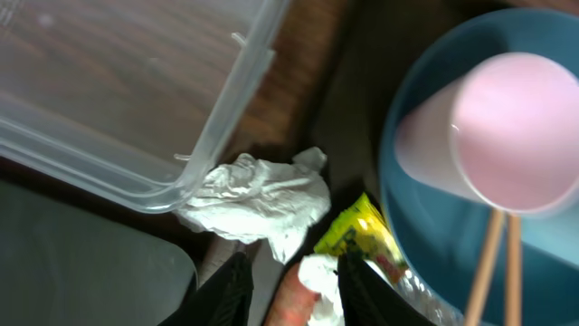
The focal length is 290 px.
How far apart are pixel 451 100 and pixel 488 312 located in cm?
14.0

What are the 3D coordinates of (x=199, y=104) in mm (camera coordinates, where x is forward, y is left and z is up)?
(212, 67, 43)

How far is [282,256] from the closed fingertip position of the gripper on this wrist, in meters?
0.117

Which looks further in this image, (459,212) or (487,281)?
(459,212)

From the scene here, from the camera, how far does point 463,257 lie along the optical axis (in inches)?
8.68

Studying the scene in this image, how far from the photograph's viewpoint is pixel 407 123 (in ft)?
0.631

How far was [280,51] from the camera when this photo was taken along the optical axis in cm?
21.8

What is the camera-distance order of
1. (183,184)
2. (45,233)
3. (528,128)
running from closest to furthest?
(183,184) → (528,128) → (45,233)

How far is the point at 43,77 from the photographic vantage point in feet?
0.668

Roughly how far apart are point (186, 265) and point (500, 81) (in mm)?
220

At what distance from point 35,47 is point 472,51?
0.989 feet

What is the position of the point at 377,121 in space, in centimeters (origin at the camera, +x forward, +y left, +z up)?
(22.3, -6.5, 3.2)

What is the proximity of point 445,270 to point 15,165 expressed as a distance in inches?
12.12

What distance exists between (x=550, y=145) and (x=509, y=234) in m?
0.068

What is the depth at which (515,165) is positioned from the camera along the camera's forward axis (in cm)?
15.4

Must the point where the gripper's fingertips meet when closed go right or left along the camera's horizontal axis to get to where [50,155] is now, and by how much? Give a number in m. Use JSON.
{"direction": "left", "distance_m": 0.097}

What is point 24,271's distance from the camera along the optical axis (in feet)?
0.655

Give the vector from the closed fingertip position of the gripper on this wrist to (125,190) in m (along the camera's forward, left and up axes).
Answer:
(0.022, 0.066, 0.023)

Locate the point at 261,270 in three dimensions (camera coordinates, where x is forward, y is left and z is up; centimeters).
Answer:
(21.2, 2.2, -7.7)

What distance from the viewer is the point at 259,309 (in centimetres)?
21.2

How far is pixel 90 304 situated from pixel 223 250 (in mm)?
98

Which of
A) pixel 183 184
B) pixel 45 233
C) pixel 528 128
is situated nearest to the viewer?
pixel 183 184

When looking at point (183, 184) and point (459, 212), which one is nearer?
point (183, 184)

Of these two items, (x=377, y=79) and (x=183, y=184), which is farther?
(x=377, y=79)

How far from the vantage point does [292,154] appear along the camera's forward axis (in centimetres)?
21.7

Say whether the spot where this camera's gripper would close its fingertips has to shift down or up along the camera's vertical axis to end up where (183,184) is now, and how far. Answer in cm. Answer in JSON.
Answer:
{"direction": "up", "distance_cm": 2.5}

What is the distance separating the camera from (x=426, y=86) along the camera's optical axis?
7.60 inches
